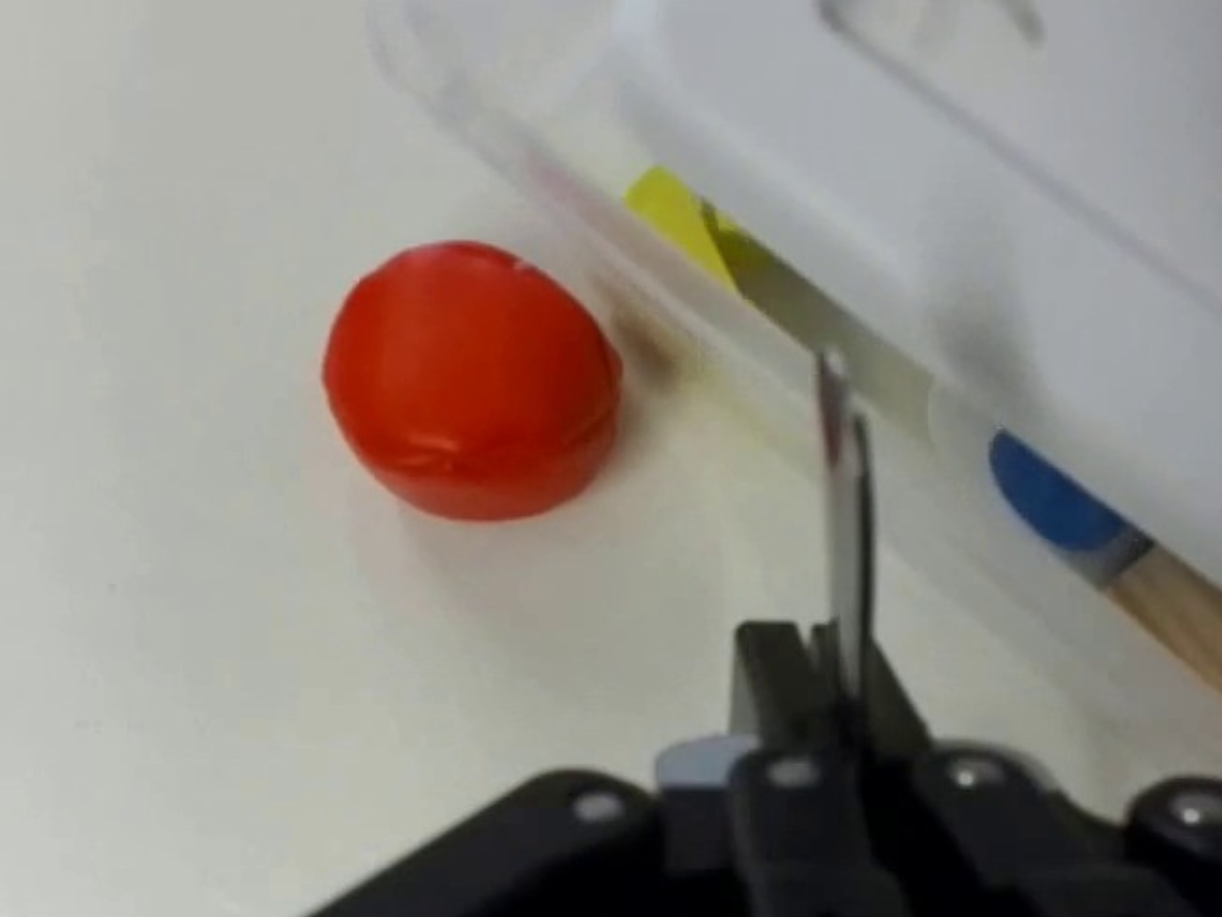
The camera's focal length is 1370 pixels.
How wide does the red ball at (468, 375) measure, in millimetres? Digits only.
61
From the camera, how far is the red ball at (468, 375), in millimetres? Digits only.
258
